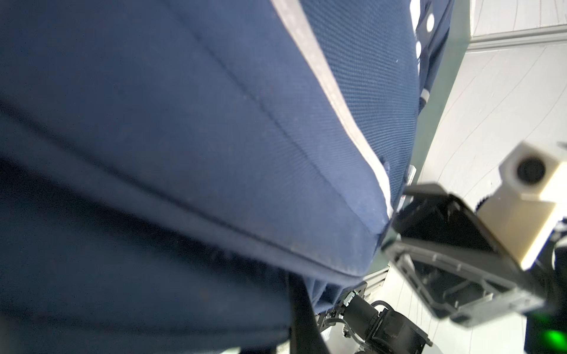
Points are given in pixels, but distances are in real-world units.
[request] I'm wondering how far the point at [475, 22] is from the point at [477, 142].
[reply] The point at [477, 142] and the point at [475, 22] are 33.3 cm apart.
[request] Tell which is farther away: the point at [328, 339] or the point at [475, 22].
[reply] Given the point at [328, 339] and the point at [475, 22], the farther one from the lens is the point at [475, 22].
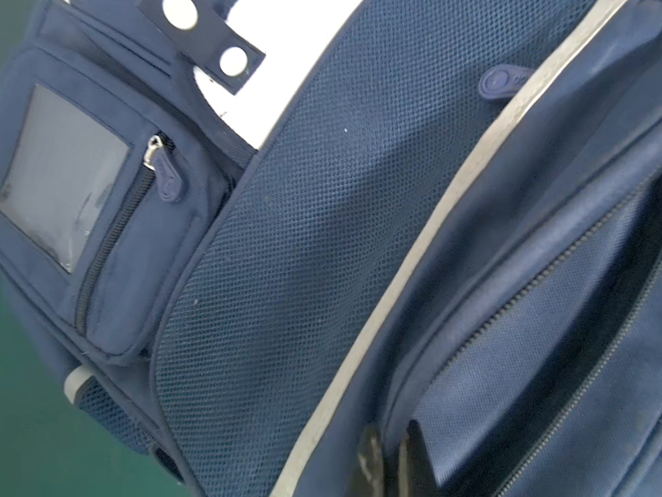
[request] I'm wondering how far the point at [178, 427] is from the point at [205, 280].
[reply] The point at [205, 280] and the point at [178, 427] are 6.3 cm apart.
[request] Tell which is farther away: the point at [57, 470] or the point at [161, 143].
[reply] Given the point at [57, 470] and the point at [161, 143], the farther one from the lens is the point at [57, 470].
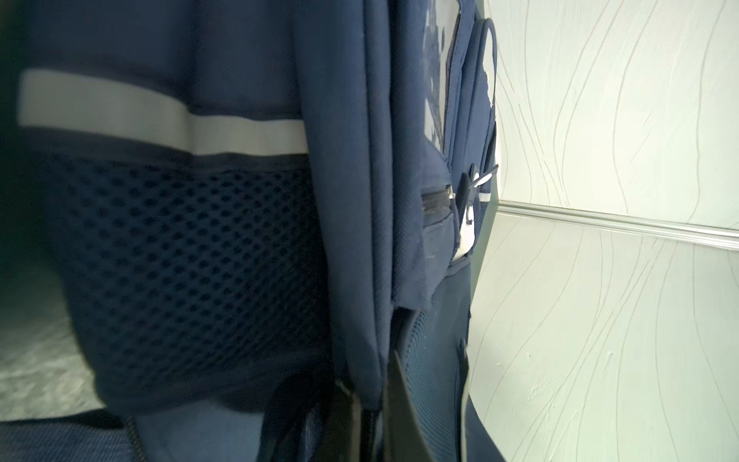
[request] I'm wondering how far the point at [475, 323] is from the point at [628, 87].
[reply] The point at [628, 87] and the point at [475, 323] are 60.0 cm apart.
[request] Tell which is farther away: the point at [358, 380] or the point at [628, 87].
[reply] Given the point at [358, 380] and the point at [628, 87], the farther one from the lens is the point at [628, 87].
